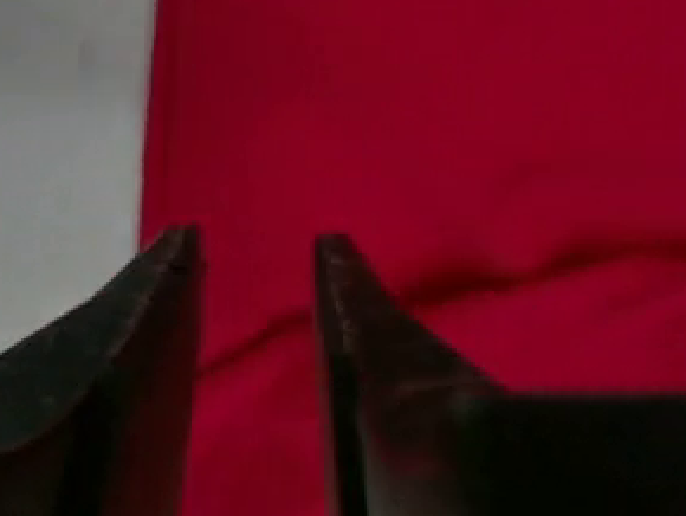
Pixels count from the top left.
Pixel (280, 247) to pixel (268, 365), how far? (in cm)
About 3.1 cm
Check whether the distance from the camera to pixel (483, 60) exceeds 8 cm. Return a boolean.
True
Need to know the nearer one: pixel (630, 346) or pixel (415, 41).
Pixel (415, 41)
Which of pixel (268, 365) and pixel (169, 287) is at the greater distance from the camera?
Pixel (268, 365)
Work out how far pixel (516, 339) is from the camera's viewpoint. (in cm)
About 22.0 cm
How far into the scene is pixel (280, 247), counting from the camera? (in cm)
About 20.0 cm
